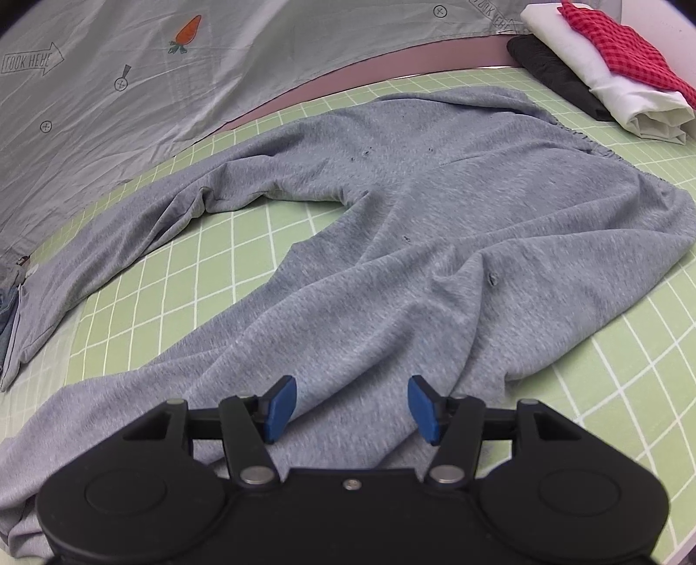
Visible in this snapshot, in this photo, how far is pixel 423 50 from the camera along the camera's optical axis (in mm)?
449

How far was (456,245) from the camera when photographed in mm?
212

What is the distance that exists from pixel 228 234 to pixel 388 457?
9.73 inches

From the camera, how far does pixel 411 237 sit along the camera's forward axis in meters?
0.229

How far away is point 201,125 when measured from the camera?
0.444 metres

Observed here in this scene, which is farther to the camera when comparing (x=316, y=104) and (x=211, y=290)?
(x=316, y=104)

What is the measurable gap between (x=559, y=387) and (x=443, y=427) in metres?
0.127

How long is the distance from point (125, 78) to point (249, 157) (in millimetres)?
323

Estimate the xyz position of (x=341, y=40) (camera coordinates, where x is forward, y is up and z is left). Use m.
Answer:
(0.416, 0.440, 0.022)

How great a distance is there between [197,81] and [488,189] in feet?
1.557

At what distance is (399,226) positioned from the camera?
23.1cm

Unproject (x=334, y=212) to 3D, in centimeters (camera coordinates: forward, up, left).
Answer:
(28.1, 7.8, 1.8)

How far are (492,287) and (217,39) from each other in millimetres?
522

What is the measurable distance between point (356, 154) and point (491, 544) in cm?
34.0

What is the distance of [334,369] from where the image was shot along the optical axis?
0.570 feet

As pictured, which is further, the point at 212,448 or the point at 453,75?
the point at 453,75

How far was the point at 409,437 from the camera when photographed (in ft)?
0.527

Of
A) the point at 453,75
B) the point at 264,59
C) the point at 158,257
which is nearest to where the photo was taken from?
the point at 158,257

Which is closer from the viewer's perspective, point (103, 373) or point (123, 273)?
point (103, 373)

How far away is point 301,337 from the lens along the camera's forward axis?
0.188 metres

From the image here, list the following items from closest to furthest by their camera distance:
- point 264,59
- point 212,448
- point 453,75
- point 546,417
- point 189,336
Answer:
1. point 546,417
2. point 212,448
3. point 189,336
4. point 264,59
5. point 453,75

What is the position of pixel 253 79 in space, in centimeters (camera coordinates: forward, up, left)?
(42.4, 36.4, 16.6)

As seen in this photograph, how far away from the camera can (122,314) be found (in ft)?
0.875
